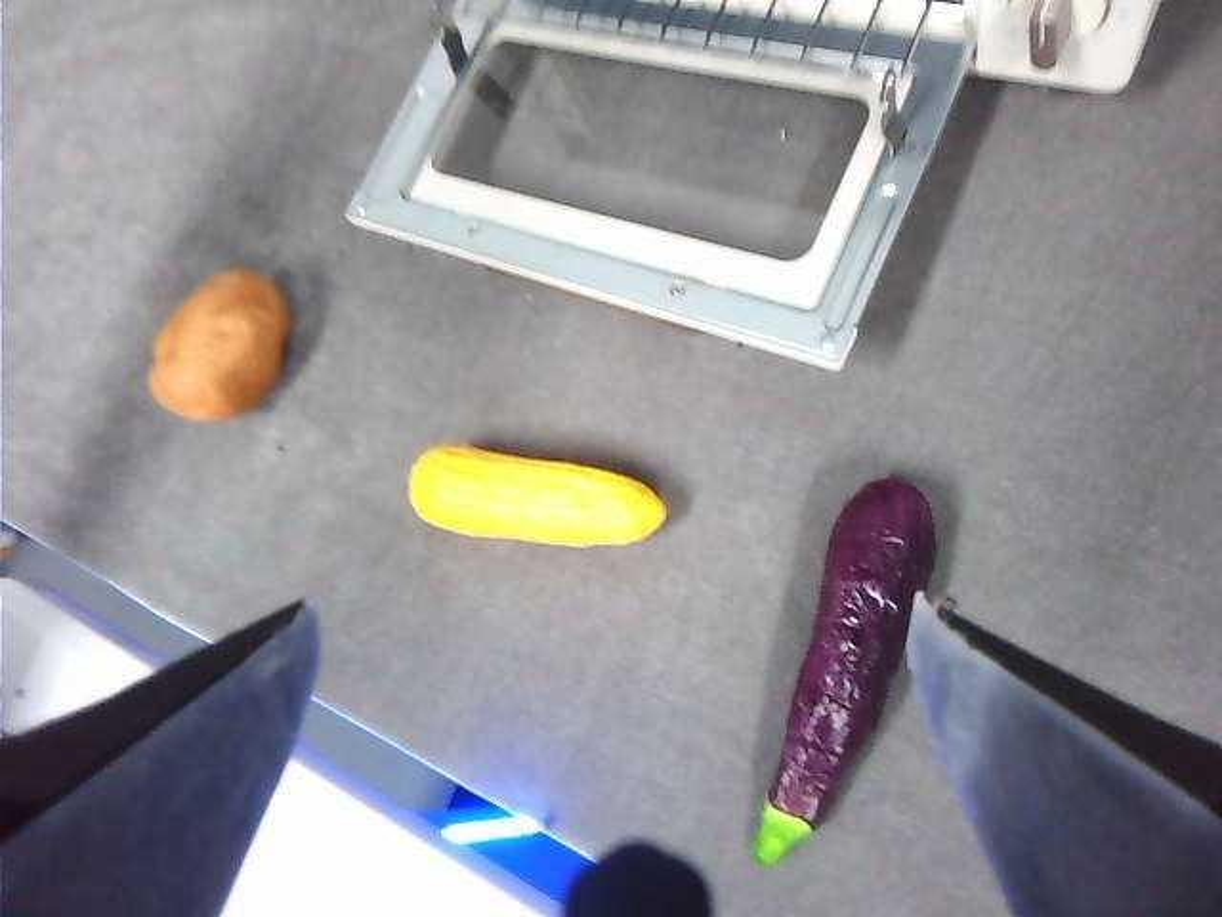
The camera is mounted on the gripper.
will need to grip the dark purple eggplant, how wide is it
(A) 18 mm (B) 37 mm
(B)

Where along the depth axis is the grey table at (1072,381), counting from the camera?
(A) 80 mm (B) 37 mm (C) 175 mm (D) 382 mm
(D)

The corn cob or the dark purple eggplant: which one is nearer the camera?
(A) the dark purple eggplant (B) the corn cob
(A)

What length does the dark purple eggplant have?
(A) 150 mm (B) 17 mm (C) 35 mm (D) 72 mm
(A)

